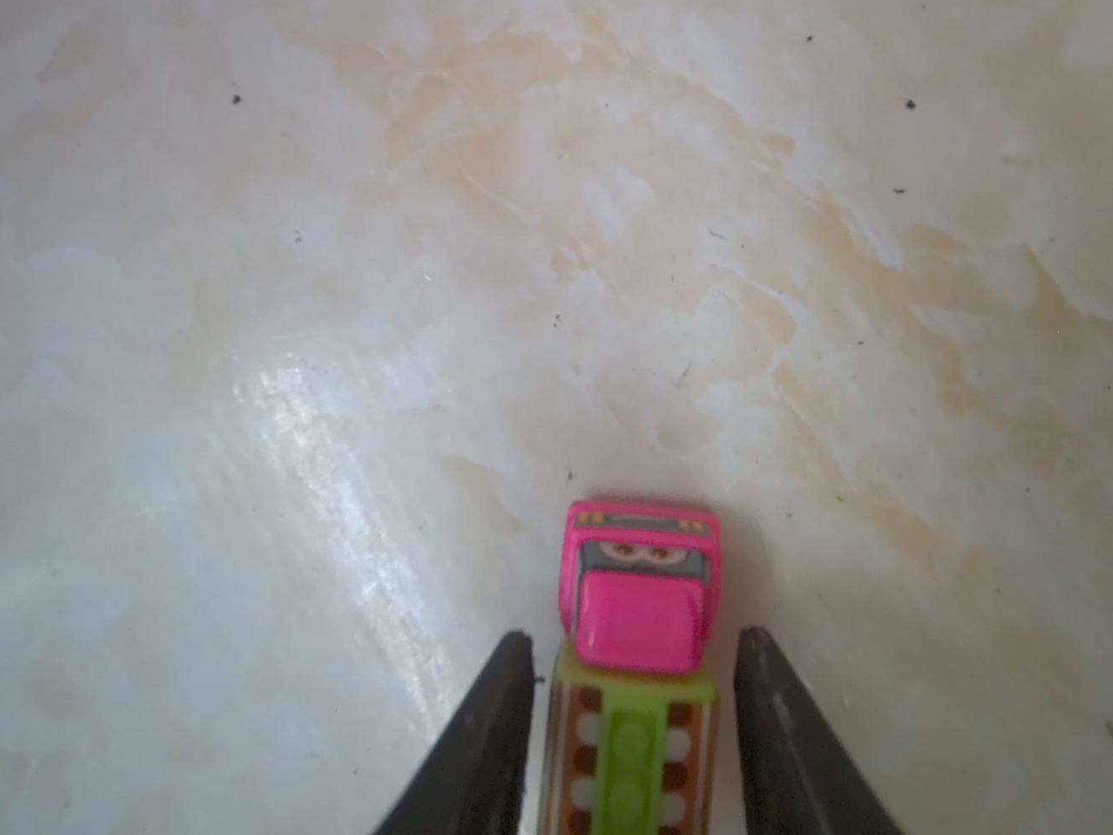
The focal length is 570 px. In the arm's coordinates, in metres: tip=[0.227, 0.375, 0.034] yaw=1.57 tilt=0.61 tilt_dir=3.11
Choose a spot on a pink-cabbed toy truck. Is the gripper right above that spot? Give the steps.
Pink-cabbed toy truck: at (634, 608)
Where the gripper would land: (631, 665)
Offset right in the image ≈ 0.000 m
Offset up in the image ≈ 0.010 m
Image right, in the arm's axes = (cos(yaw), sin(yaw)) = (cos(1.57), sin(1.57)) = (0.001, 1.000)
Image up, in the arm's axes = (-sin(yaw), cos(yaw)) = (-1.000, 0.001)
Move = offset right · image right + offset up · image up = 0.000 · (0.001, 1.000) + 0.010 · (-1.000, 0.001) = (-0.010, 0.000) m
Goal = tip + move = (0.227, 0.375) + (-0.010, 0.000) = (0.217, 0.375) m
Distance to move = √((-0.010)² + 0.000²) = 0.010 m
Lined up (within 0.02 m)? 0.010 < 0.02, so yes
